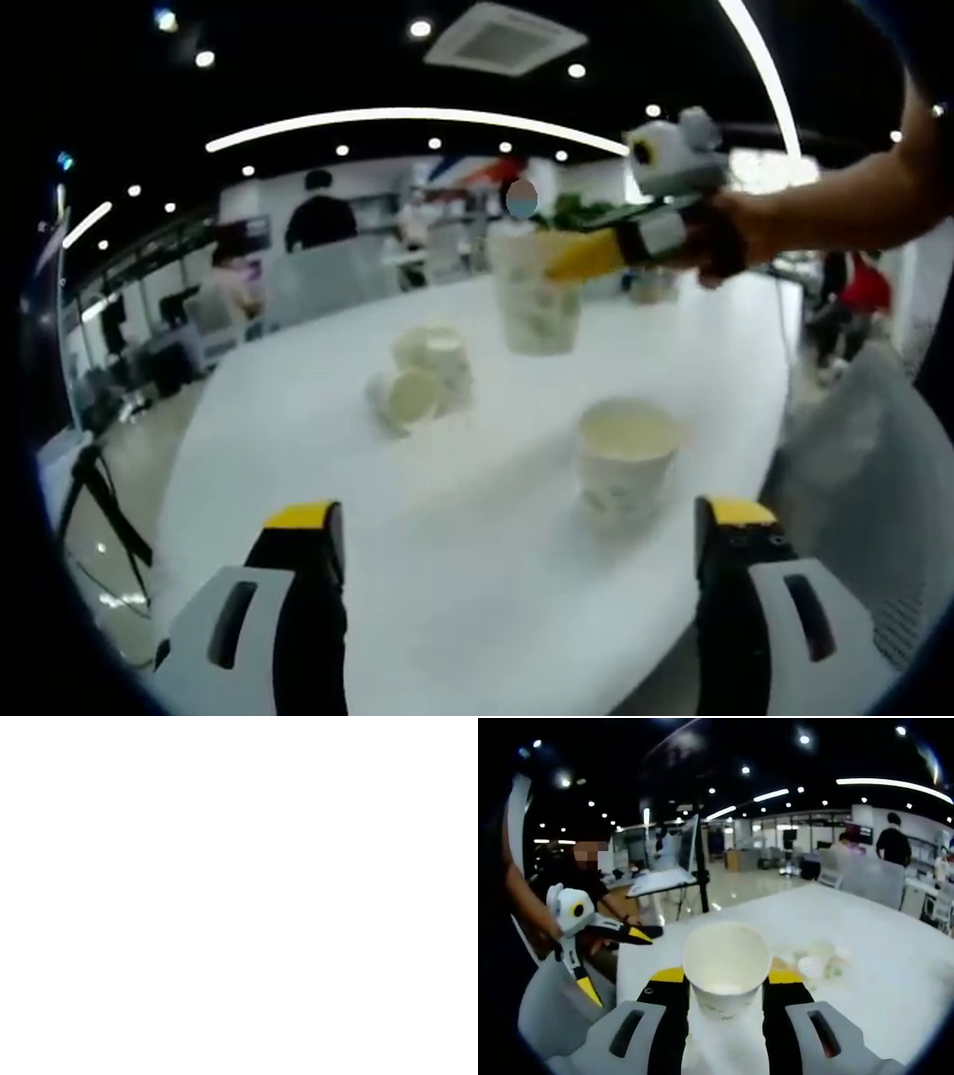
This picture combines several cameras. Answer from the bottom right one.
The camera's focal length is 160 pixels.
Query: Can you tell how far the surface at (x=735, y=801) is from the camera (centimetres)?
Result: Depth: 481 cm.
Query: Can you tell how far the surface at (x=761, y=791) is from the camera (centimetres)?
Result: Depth: 387 cm.
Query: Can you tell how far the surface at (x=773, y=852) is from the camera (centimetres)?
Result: Depth: 546 cm.
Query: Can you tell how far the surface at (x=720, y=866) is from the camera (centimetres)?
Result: Depth: 620 cm.
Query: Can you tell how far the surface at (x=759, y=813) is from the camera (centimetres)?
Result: Depth: 518 cm.
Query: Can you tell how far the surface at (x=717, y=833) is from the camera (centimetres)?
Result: Depth: 582 cm.
